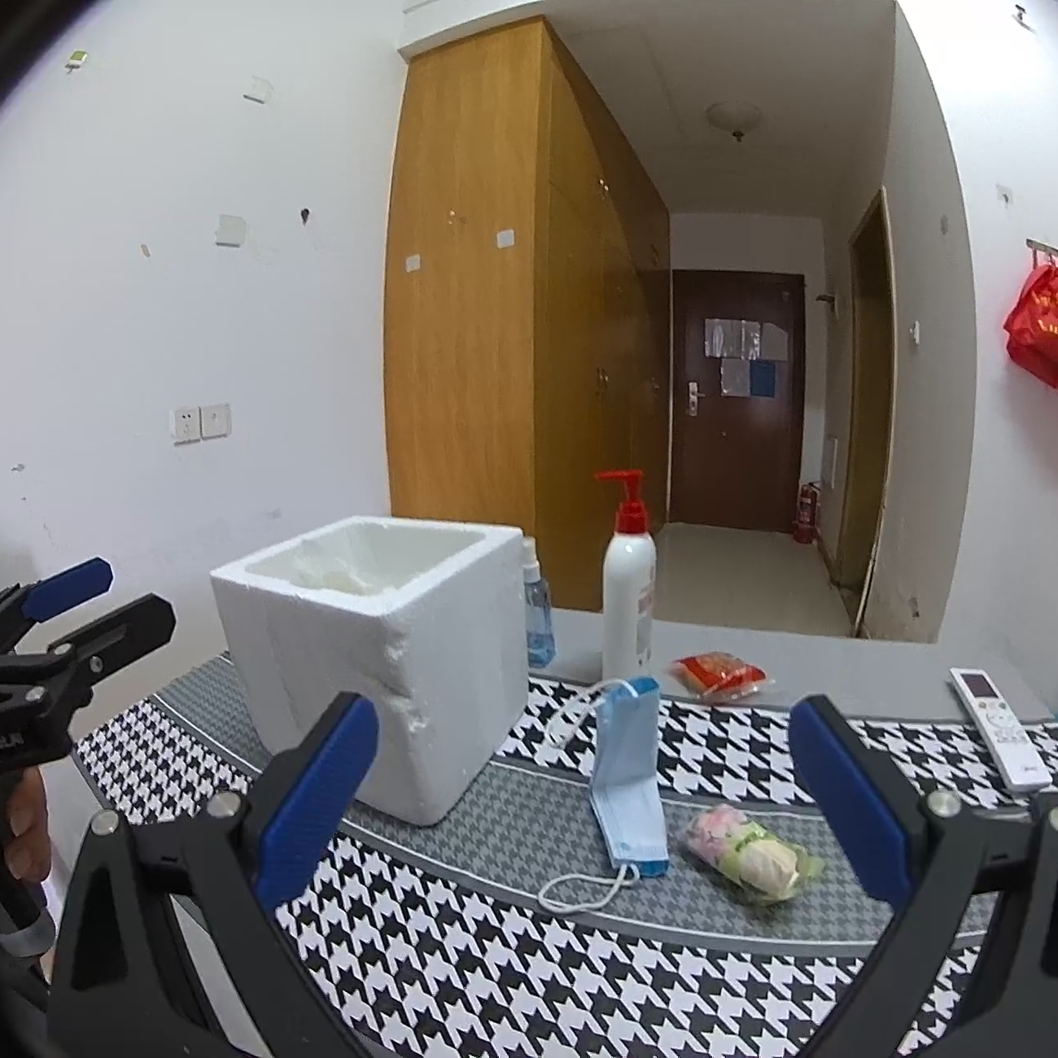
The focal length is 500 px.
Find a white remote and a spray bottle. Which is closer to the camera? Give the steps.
White remote: pixel (994, 729), depth ≈ 30.3 cm
Spray bottle: pixel (632, 556), depth ≈ 41.0 cm
Depths: 30.3 < 41.0
Closer: white remote
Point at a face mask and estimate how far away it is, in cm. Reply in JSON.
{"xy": [623, 798], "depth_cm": 30.5}
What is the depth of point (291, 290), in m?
1.123
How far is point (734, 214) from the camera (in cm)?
309.7
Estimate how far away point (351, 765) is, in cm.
9.2
